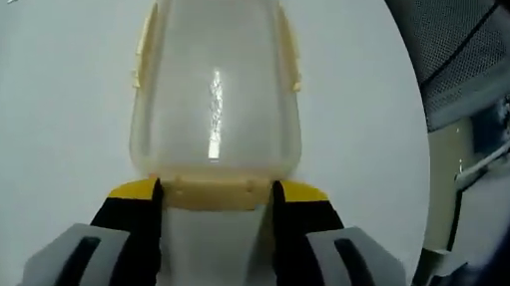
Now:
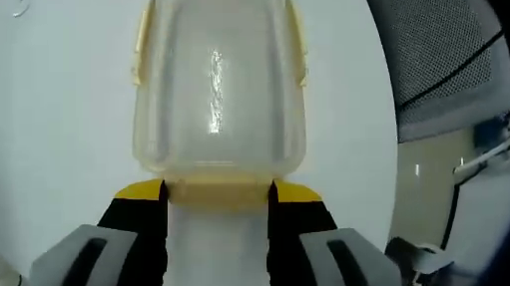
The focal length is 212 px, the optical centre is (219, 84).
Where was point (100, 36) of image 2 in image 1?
[98, 17]
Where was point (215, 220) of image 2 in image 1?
[236, 236]
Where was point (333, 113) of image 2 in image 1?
[365, 101]
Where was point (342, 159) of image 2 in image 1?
[378, 153]
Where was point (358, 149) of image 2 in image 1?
[392, 142]
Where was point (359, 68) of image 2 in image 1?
[383, 56]
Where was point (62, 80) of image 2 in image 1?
[51, 65]
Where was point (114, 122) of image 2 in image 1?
[107, 111]
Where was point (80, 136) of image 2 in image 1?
[65, 128]
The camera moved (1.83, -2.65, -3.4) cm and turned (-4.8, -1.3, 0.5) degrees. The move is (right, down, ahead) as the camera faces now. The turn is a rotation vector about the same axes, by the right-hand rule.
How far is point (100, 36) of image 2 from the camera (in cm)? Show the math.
Same point in image 1: (98, 17)
Lens distortion: too large to triangulate
Depth by eye ≈ 21.4 cm
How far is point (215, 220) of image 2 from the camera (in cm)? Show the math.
Same point in image 1: (236, 236)
Lens distortion: too large to triangulate
Depth by eye ≈ 15.2 cm
